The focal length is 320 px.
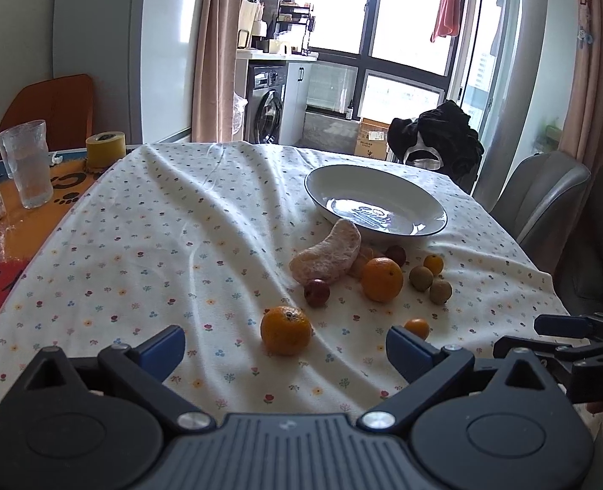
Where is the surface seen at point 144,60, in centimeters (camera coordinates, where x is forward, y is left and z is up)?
(83.4, 51.9, 62.9)

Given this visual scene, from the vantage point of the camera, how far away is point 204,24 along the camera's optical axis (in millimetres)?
1029

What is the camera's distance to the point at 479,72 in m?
1.789

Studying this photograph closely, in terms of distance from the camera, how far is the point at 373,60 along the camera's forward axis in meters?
2.516

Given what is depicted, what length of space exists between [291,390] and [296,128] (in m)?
2.788

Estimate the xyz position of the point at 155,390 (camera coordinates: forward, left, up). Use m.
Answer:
(0.066, 0.036, -0.036)

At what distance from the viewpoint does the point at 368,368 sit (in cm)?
24.2

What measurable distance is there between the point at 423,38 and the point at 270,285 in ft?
9.728

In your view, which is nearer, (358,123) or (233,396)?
(233,396)

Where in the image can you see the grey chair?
(540,199)

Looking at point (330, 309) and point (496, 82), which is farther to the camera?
point (496, 82)

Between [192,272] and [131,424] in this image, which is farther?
[192,272]

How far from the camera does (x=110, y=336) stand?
8.79 inches

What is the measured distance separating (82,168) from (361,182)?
0.518 meters

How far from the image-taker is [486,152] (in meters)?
1.380

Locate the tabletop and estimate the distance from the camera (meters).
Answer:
(142,242), 0.327 meters

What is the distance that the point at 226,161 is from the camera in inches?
22.03

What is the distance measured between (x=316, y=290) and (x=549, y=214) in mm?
1015

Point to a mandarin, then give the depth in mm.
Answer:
(286, 330), 232 mm

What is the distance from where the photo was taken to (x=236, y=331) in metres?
0.256
